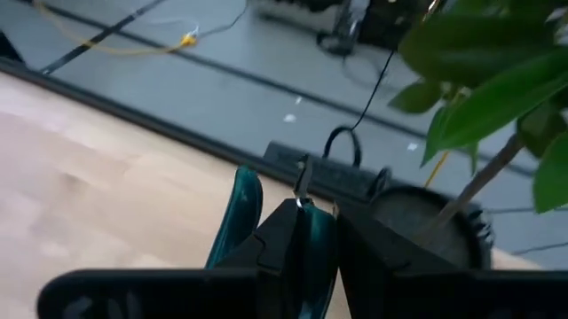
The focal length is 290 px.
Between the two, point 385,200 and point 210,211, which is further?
point 210,211

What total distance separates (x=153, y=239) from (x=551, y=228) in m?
1.858

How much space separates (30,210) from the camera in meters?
0.360

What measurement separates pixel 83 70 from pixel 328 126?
60.47 inches

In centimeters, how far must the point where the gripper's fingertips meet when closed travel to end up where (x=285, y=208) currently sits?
1.8

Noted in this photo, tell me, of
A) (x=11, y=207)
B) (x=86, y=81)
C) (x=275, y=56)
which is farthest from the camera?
(x=275, y=56)

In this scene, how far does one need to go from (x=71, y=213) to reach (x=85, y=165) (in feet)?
0.249

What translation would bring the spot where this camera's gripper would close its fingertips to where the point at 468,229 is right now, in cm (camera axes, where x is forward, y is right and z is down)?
(19.1, 18.2, 5.5)

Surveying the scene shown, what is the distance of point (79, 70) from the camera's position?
174.0 cm

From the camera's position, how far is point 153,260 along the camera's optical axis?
1.119ft

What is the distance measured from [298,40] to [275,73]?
1.438 ft

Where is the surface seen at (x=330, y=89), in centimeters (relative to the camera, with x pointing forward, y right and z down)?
(186.0, 29.1, -46.1)

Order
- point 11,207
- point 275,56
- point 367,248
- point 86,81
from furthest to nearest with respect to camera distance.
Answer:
point 275,56, point 86,81, point 11,207, point 367,248

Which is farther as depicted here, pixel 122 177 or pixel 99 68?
pixel 99 68

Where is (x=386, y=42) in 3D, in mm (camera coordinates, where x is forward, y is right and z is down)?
(2156, 762, -900)

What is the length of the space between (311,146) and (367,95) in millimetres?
608

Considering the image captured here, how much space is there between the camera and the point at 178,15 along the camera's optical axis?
2207 millimetres

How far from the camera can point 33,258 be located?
1.079 feet

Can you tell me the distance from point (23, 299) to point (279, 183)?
12.44 inches

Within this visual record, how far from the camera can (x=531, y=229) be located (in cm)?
141.1

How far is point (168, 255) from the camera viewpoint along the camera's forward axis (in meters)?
0.346

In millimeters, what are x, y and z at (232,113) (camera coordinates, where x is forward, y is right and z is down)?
(1651, -309, -271)

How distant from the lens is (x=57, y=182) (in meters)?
0.386

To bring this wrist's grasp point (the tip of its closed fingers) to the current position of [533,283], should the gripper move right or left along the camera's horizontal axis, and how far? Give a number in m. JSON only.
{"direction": "right", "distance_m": 0.020}

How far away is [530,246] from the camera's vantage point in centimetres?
135.3

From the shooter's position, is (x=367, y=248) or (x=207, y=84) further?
(x=207, y=84)

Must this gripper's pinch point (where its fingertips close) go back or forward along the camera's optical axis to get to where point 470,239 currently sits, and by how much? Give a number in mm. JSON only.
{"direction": "forward", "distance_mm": 187}
